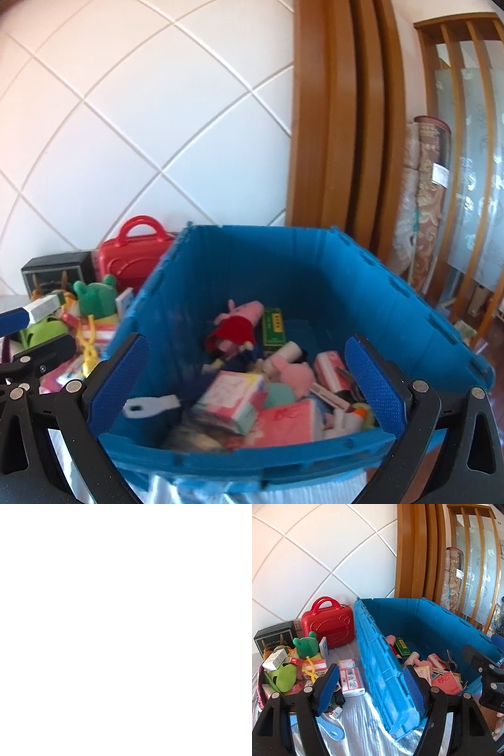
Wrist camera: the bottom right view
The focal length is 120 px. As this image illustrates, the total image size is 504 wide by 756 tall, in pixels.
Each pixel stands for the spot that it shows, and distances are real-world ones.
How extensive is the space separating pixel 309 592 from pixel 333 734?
27.57 inches

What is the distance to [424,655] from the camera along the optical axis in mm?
623

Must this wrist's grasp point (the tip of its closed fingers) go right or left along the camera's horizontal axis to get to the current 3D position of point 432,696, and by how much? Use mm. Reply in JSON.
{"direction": "right", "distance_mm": 47}

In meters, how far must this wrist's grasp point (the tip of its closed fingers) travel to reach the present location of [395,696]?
0.064

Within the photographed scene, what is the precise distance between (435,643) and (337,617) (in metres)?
0.511

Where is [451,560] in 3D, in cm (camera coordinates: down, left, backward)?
(-68.3, -73.0, -84.7)

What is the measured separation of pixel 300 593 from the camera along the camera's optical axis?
1.832ft

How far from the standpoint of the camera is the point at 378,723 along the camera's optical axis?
1.022 ft

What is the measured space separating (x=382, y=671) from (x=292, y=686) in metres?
0.396

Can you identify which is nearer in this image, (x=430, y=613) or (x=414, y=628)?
(x=430, y=613)

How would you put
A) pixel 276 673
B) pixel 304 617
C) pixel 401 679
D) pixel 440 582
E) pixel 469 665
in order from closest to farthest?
pixel 401 679 < pixel 276 673 < pixel 469 665 < pixel 304 617 < pixel 440 582

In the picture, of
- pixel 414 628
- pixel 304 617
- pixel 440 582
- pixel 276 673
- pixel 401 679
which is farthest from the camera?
pixel 440 582

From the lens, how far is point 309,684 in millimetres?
360

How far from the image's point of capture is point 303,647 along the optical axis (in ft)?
1.443

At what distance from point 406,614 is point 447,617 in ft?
0.809

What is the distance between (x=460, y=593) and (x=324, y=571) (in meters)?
1.340

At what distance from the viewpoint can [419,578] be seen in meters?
0.740

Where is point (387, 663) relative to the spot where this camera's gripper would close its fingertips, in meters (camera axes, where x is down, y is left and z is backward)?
(0.014, -0.026, -0.059)

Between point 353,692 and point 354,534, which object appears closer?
point 353,692

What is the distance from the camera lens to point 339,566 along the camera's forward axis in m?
0.603

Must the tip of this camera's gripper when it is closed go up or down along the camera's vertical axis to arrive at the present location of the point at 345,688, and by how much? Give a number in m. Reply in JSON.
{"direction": "down", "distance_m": 0.174}

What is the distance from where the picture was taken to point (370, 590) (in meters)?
0.770

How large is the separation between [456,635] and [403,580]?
496mm

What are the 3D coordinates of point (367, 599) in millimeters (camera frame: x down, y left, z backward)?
(-150, 51, -563)

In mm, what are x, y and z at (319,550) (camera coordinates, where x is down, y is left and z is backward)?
(-451, 315, -498)

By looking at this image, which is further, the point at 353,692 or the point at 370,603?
the point at 370,603

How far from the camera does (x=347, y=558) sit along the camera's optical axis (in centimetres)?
59.8
